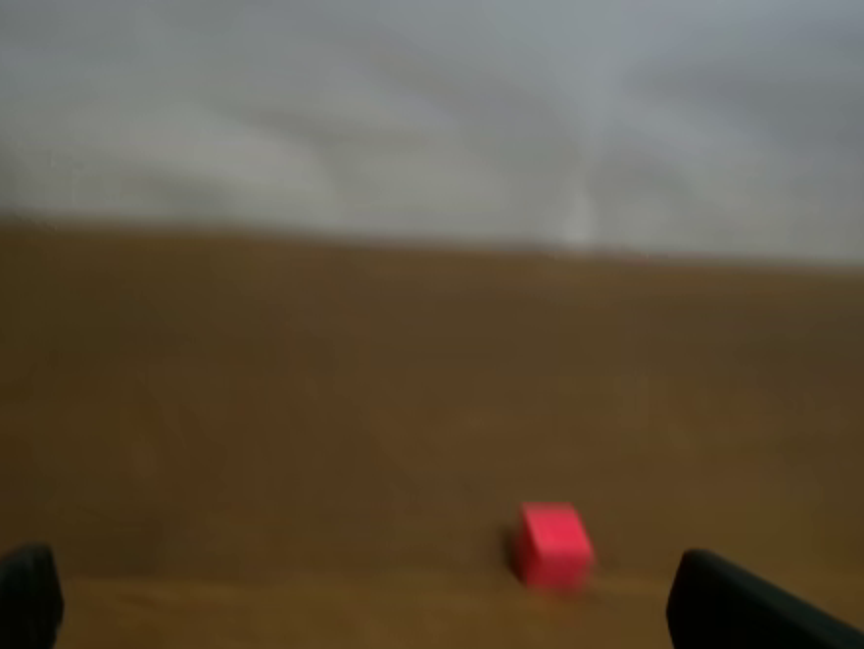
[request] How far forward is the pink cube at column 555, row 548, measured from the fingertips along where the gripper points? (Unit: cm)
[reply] About 15.5 cm, forward only.
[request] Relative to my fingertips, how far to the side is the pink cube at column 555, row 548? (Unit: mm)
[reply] 87 mm right.
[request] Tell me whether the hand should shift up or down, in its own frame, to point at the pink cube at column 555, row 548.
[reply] Move the gripper down.
